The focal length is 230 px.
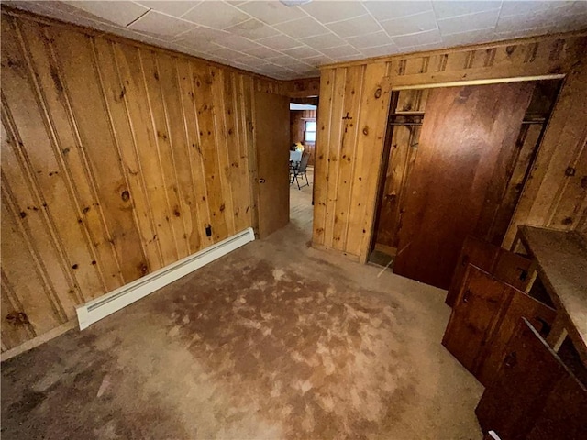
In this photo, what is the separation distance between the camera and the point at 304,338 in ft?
6.17

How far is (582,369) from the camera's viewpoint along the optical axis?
1.22m

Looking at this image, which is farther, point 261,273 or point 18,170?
point 261,273

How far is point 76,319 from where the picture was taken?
1.96m

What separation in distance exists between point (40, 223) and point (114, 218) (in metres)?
0.44

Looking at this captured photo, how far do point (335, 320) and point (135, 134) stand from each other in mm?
2406

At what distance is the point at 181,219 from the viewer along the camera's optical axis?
2.56 m

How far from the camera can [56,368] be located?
1620 millimetres

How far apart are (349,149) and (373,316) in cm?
178

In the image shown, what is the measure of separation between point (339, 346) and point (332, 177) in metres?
1.86

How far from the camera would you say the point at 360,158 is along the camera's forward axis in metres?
2.65

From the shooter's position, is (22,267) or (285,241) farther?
(285,241)

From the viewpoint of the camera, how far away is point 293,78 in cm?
321

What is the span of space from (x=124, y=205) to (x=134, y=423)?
1608mm

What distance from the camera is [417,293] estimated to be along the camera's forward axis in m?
2.43

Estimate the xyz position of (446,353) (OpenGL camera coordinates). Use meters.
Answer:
(1.15, -1.01, -1.76)

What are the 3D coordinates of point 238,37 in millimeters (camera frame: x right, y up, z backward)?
(-422, 1391, -1775)

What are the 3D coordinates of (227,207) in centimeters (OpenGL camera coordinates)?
(-87, 16, -308)

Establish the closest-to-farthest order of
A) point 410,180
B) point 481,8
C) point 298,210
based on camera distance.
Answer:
point 481,8, point 410,180, point 298,210

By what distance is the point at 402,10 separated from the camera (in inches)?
53.7

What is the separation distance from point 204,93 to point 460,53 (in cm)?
241

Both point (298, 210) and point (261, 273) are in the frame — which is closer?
point (261, 273)

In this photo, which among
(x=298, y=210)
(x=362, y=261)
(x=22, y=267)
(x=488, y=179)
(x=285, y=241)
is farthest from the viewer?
(x=298, y=210)
